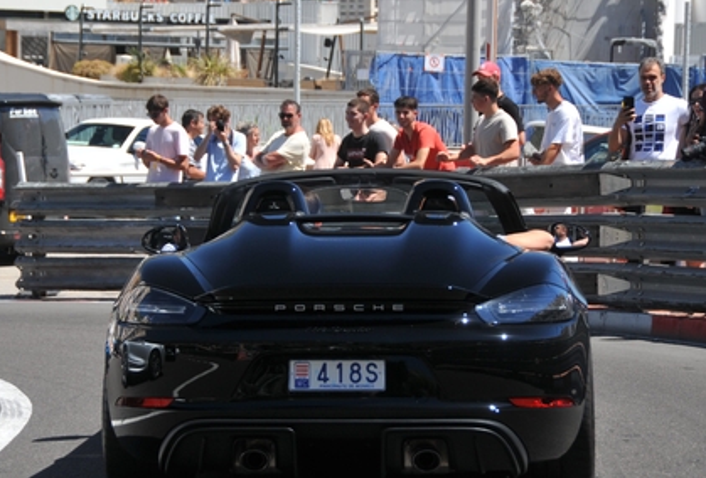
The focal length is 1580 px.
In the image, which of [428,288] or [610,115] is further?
[610,115]

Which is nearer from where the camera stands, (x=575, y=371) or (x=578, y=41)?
(x=575, y=371)

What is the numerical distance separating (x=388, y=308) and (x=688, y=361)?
5020mm

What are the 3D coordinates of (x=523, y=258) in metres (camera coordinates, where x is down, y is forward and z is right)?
(0.07, 5.76, 0.62)

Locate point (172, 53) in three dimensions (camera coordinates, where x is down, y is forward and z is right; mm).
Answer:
(-8838, 74650, -8557)

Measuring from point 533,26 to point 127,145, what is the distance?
45.2m

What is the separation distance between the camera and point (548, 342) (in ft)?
17.7

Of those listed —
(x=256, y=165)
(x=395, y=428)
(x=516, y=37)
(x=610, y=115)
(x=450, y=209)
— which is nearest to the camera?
(x=395, y=428)

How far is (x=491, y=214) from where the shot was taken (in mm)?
7294

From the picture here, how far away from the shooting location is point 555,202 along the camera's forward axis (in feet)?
39.8

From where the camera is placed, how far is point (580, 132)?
43.7 ft

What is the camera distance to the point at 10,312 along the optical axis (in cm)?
1290

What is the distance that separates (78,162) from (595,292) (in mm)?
13328

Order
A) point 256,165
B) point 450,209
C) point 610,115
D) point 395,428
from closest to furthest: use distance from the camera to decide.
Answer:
point 395,428 → point 450,209 → point 256,165 → point 610,115

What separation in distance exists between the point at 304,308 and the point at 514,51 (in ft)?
197

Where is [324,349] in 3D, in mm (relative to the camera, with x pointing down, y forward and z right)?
(369, 5271, -96)

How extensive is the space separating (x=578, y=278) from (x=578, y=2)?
187 ft

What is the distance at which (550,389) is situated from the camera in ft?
17.7

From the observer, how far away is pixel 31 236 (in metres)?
13.9

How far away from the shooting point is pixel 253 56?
7146 cm

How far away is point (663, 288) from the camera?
1143cm

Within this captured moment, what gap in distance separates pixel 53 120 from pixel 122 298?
13468 mm
